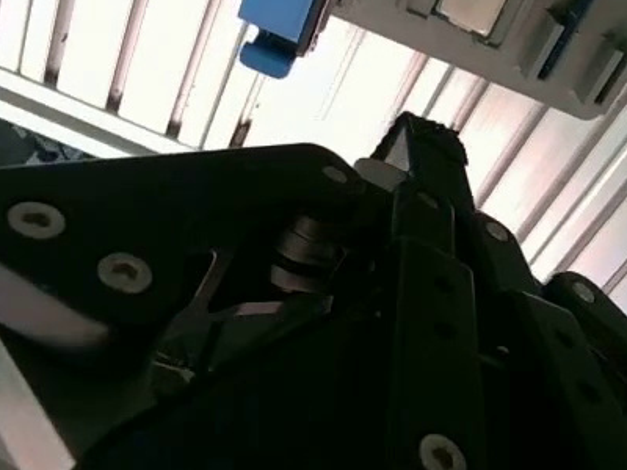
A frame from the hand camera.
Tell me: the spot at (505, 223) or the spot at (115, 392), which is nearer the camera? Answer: the spot at (115, 392)
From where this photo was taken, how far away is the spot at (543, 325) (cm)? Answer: 9.3cm
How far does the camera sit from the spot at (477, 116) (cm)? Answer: 37.2cm
